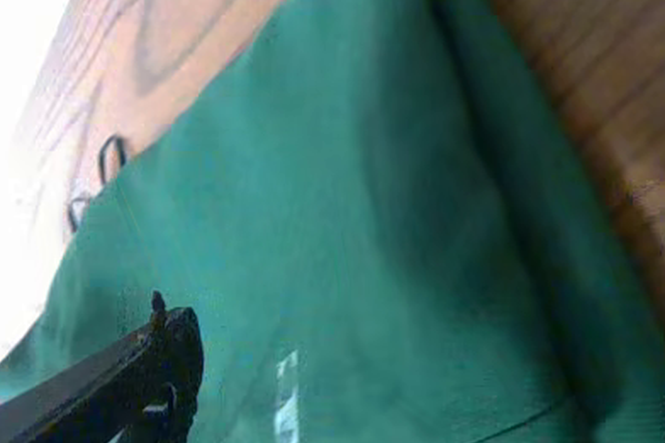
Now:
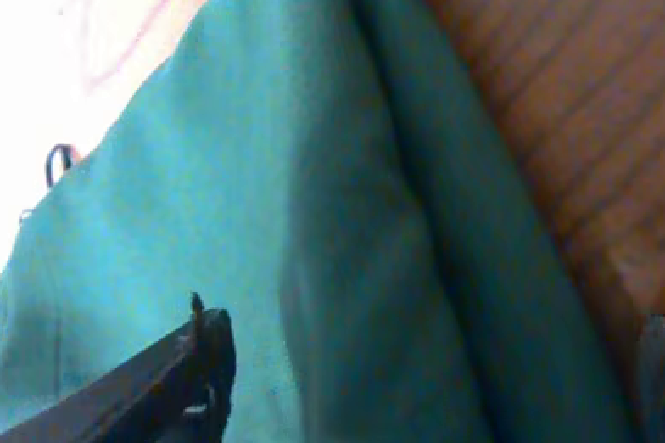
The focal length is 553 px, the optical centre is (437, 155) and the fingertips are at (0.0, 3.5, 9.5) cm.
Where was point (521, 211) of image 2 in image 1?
[581, 187]
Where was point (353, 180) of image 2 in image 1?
[437, 158]
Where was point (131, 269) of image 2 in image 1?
[197, 250]
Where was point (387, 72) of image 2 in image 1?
[459, 67]
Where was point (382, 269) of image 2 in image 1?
[465, 233]
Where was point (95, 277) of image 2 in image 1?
[159, 259]
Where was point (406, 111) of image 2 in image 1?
[481, 103]
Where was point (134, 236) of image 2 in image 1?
[201, 220]
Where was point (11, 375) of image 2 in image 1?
[81, 346]
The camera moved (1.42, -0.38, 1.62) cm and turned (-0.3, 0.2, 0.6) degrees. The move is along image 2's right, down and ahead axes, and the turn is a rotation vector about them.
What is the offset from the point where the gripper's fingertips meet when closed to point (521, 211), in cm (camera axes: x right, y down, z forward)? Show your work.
In image 1: (581, 187)
Lens distortion: small
Without the rotation = (581, 187) rotated by (0.3, -0.2, -0.6) degrees = (579, 183)
Shift in x = 579 - 521 = 58 px
Pixels from centre = 579 - 437 = 142 px
Depth = (focal length × move right - pixels from centre × move ahead) / shift = (553 × 1.42 - 142 × 1.62) / 58 = (785.26 - 230.04) / 58 = 555.22 / 58 = 9.6 cm
Right of the camera = (x - centre x) × depth / focal length = (521 - 437) × 9.6 / 553 = 1.5 cm
Down from the camera = (y - centre y) × depth / focal length = (211 - 155) × 9.6 / 553 = 1.0 cm
Offset = (right, down, depth) - fingertips = (1.5, 1.0, 9.6) - (0.0, 3.5, 9.5) = (1.5, -2.5, 0.1) cm
Between the fingers? no
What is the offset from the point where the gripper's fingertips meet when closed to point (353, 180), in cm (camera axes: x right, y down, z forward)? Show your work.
In image 1: (437, 158)
Lens distortion: small
Without the rotation = (437, 158) rotated by (0.3, -0.2, -0.6) degrees = (435, 155)
Shift in x = 435 - 353 = 82 px
Pixels from centre = 435 - 437 = -2 px
Depth = (focal length × move right - pixels from centre × move ahead) / shift = (553 × 1.42 - (-2) × 1.62) / 82 = (785.26 - (-3.24)) / 82 = 788.5 / 82 = 9.6 cm
Right of the camera = (x - centre x) × depth / focal length = (353 - 437) × 9.6 / 553 = -1.5 cm
Down from the camera = (y - centre y) × depth / focal length = (180 - 155) × 9.6 / 553 = 0.4 cm
Offset = (right, down, depth) - fingertips = (-1.5, 0.4, 9.6) - (0.0, 3.5, 9.5) = (-1.5, -3.1, 0.1) cm
Between the fingers? no
